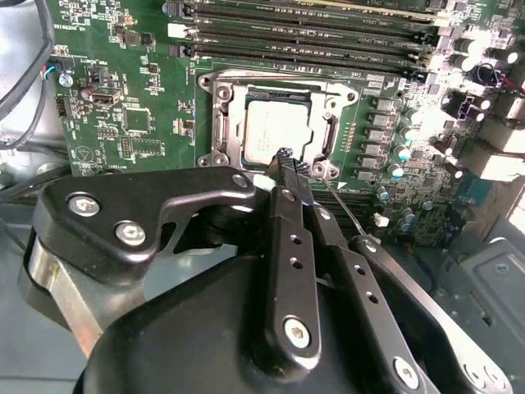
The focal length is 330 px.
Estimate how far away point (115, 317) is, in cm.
6.5
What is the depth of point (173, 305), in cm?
6.4
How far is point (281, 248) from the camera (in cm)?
8.5
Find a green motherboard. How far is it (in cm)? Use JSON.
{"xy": [134, 61], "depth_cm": 19.8}
